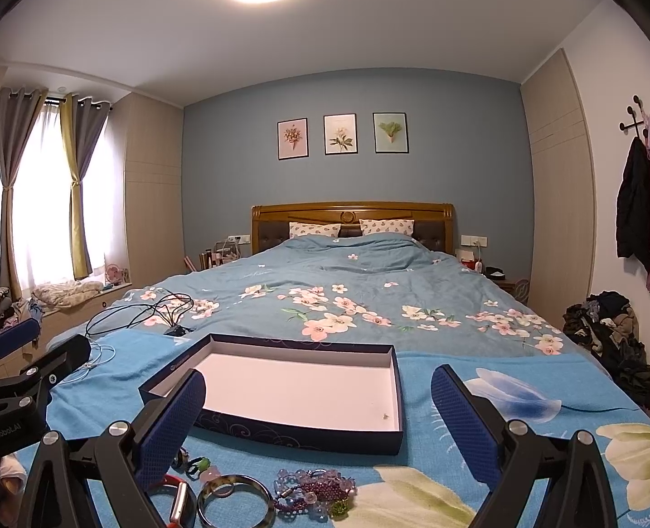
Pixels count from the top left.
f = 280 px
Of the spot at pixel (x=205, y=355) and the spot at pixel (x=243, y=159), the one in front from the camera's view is the spot at pixel (x=205, y=355).
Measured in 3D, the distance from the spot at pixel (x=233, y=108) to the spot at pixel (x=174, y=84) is 2 feet.
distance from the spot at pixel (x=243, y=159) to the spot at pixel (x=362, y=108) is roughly 4 feet
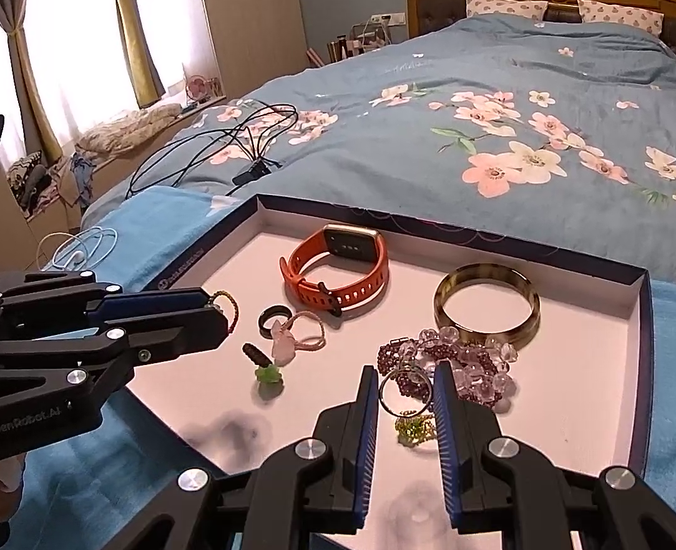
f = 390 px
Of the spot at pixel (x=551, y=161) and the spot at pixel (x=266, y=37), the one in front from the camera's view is the spot at pixel (x=551, y=161).
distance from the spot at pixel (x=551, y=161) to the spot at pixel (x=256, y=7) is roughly 8 feet
